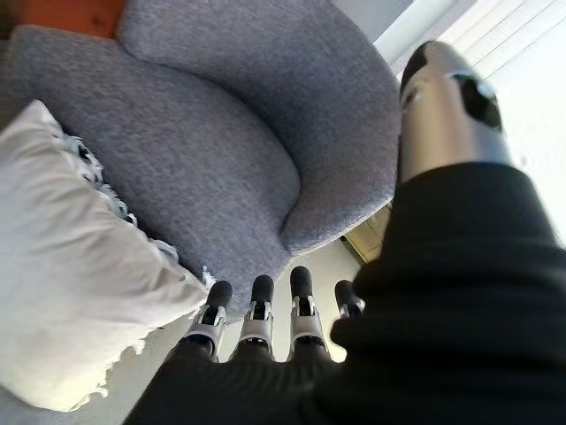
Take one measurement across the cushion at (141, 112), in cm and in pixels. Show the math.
Physical size: about 57.0 cm
Endpoints: (63, 31), (286, 262)
Size in pixels = sqrt((286 - 63)^2 + (262 - 31)^2) = 321 px
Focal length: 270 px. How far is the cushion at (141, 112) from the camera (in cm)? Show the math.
Distance from the camera = focal length * physical size / size in pixels = 270 * 57.0 / 321 = 47.9 cm
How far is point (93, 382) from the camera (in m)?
0.454
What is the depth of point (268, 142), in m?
0.781
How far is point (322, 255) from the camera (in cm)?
139.6
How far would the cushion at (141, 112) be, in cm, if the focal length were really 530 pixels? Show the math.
Distance from the camera = focal length * physical size / size in pixels = 530 * 57.0 / 321 = 94.1 cm
